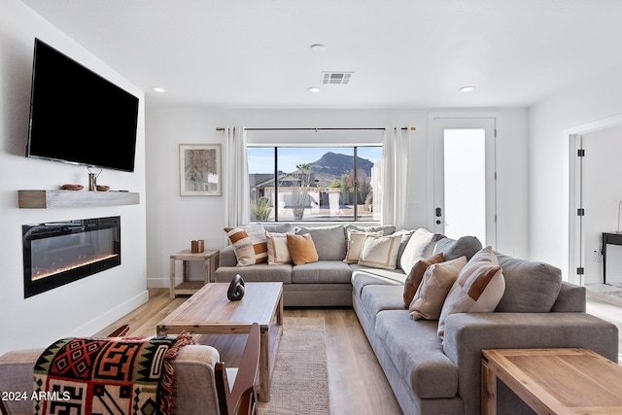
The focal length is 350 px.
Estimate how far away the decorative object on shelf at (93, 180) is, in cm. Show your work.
Edges: (92, 167), (88, 190)
Physical span ≈ 20.2 cm
Span in the image = √((92 − 88)² + (190 − 167)²) = 23 px
Distance from the camera = focal length × physical span / span in the image = 350 × 20.2 / 23 = 307.4 cm
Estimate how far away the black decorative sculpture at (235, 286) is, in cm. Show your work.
Edges: (236, 274), (236, 301)
Physical span ≈ 20.2 cm
Span in the image = 301 − 274 = 27 px
Distance from the camera = focal length × physical span / span in the image = 350 × 20.2 / 27 = 261.9 cm
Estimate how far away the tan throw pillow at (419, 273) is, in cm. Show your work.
Edges: (443, 253), (404, 306)
Physical span ≈ 46.5 cm
Span in the image = √((443 − 404)² + (306 − 253)²) = 66 px
Distance from the camera = focal length × physical span / span in the image = 350 × 46.5 / 66 = 246.6 cm
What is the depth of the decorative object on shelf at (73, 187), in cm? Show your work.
Edges: (60, 187), (84, 187)
Physical span ≈ 18.8 cm
Span in the image = 84 − 60 = 24 px
Distance from the camera = focal length × physical span / span in the image = 350 × 18.8 / 24 = 274.2 cm
